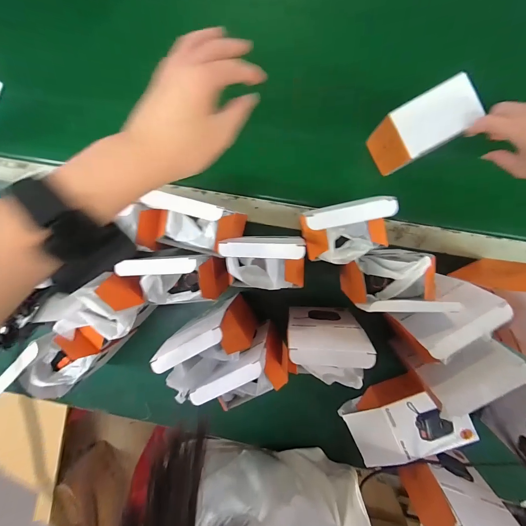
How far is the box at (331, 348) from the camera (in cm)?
41.4
